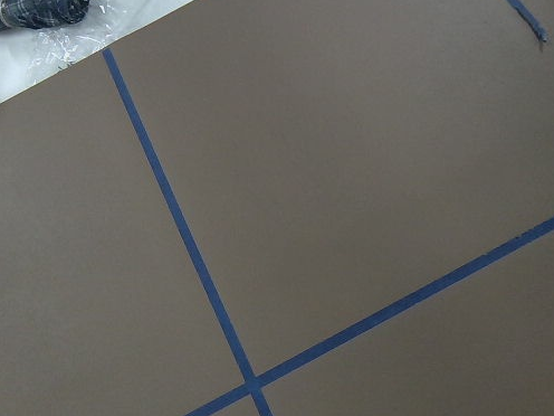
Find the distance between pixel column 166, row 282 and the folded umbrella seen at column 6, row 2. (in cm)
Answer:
48.8 centimetres.
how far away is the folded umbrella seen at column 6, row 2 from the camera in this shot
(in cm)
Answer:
70.7 centimetres.
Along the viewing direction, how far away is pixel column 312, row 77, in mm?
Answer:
534 millimetres.
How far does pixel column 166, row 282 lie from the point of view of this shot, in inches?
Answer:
19.8 inches.
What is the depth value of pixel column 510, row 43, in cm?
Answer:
50.7 centimetres.
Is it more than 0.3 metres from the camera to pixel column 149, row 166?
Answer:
Yes.
